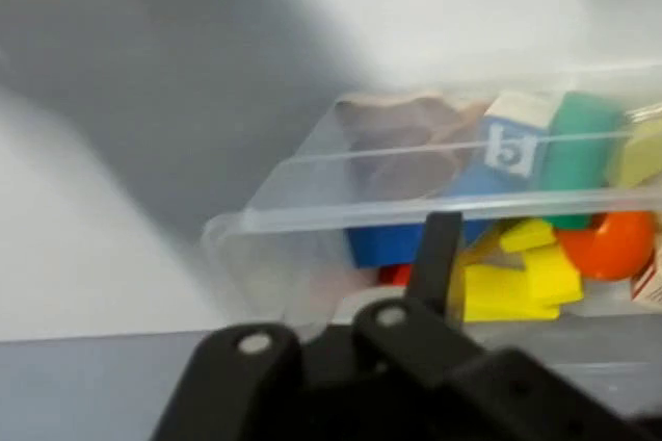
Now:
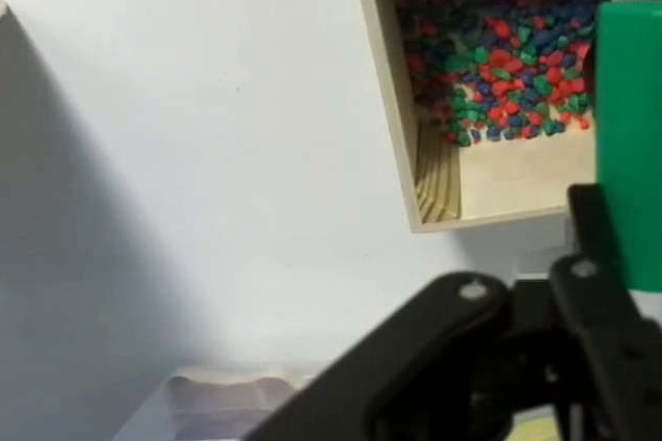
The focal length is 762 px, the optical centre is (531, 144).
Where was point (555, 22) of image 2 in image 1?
out of view
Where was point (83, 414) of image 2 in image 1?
[269, 140]
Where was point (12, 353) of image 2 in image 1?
[196, 88]
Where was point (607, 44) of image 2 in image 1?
out of view
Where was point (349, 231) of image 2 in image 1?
out of view
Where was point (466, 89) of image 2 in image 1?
out of view
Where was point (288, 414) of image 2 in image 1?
on the gripper
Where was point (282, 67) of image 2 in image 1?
out of view
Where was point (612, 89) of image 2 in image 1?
out of view
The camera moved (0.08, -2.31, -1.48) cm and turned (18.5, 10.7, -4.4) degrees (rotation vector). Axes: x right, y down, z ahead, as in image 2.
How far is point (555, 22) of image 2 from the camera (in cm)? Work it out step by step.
Match in image 1: out of view, so can't triangulate
Depth ≈ 31.3 cm
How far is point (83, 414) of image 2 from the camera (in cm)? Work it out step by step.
Match in image 1: (269, 140)
Lens distortion: small
Corrected for the turn = (269, 140) rotated by (-18.5, -10.7, 4.4) degrees = (68, 377)
Shift in y = 377 − 414 = -37 px
Pixels from centre = 377 − 144 = 233 px
Depth = (focal length × move down − pixels from centre × move ahead) ÷ shift = (762 × (-2.31) − 233 × (-1.48)) ÷ (-37) = (-1760.22 − (-344.84)) ÷ (-37) = -1415.38 ÷ (-37) = 38.3 cm
